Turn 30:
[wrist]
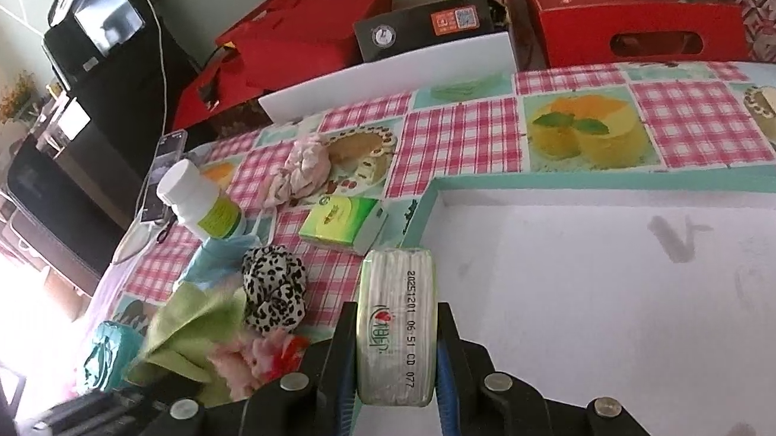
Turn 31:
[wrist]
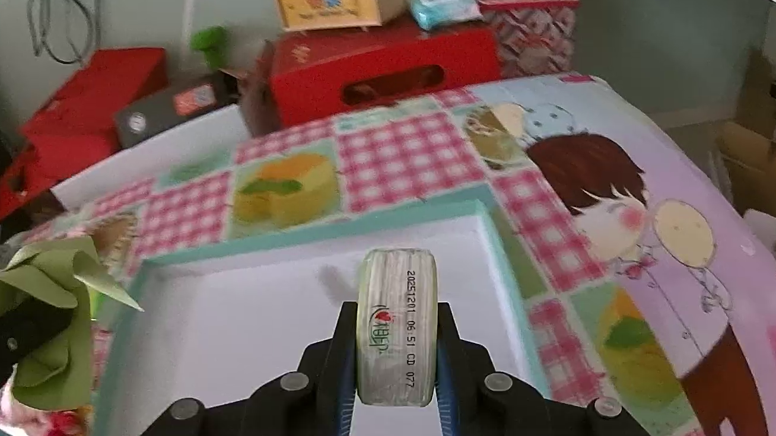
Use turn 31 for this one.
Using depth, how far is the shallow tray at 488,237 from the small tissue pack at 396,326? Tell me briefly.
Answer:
roughly 158 millimetres
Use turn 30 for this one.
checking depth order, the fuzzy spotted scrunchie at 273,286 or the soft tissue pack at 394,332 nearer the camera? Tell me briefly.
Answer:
The soft tissue pack, it seems.
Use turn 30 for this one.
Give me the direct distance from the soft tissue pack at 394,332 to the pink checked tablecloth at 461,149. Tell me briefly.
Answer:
~258 millimetres
